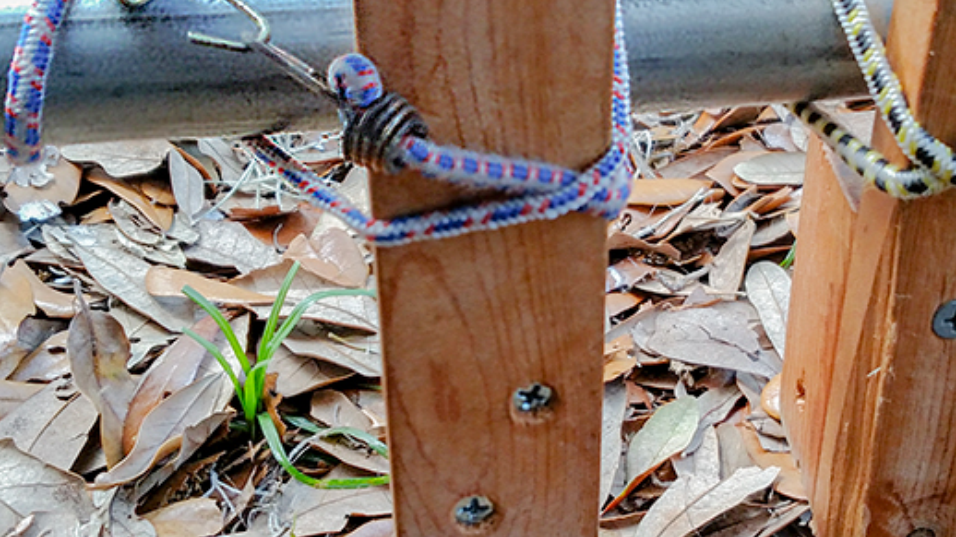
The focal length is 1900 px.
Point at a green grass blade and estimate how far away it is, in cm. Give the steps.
Pixel: (310, 478)
Edges: (259, 429), (381, 486)
Apparent size = sqrt((381 - 259)^2 + (486 - 429)^2) = 135 px
Actual size: about 3.2 cm
Distance from the camera = focal length * actual size / apparent size = 1900 * 3.2 / 135 = 45.0 cm
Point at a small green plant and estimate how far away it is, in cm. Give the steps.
Pixel: (261, 375)
Edges: (192, 288), (327, 488)
Apparent size = sqrt((327 - 192)^2 + (488 - 288)^2) = 241 px
Actual size: about 5.8 cm
Distance from the camera = focal length * actual size / apparent size = 1900 * 5.8 / 241 = 45.7 cm
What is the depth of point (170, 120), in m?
0.331
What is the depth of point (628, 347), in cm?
49.5
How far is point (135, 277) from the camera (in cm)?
50.5
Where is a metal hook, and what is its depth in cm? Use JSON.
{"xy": [259, 35], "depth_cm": 32.5}
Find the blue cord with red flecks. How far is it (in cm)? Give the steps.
Pixel: (349, 98)
Edges: (28, 15), (615, 209)
Apparent size = sqrt((615 - 28)^2 + (209 - 15)^2) = 618 px
Actual size: about 10.6 cm
Distance from the camera = focal length * actual size / apparent size = 1900 * 10.6 / 618 = 32.6 cm
